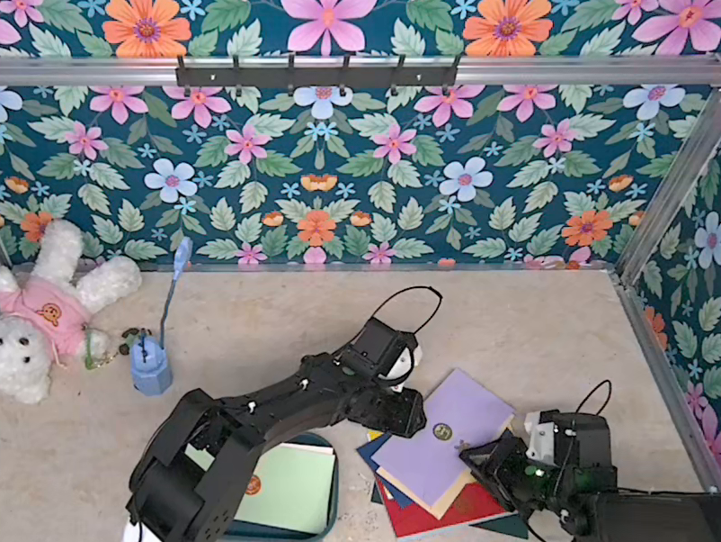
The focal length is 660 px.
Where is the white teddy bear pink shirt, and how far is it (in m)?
(31, 326), 1.019 m
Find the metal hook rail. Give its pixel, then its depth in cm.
(343, 76), 93.9 cm
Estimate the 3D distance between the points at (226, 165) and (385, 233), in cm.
31.8
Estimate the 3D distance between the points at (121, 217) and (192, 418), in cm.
65.6
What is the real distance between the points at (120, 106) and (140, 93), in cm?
4.1
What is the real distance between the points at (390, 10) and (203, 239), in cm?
50.5
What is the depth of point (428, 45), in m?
0.938
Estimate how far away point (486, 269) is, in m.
1.251
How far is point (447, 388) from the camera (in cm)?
104.4
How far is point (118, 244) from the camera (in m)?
1.219
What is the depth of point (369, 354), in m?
0.833
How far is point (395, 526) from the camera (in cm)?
91.0
